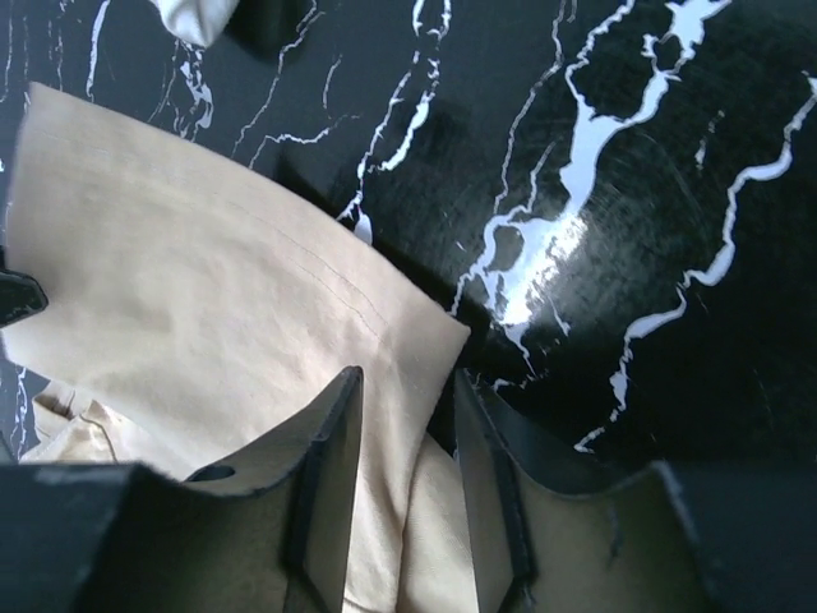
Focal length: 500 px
[request] how much do we shift the wrist sideways to center the fingers on the tan cloth at (211, 299)
Measure in cm.
[reply] left 7.5
[request] How far does the TCP still need to travel forward to reach the level of the tan cloth at (211, 299)? Measure in cm. Number only.
[reply] 4.5
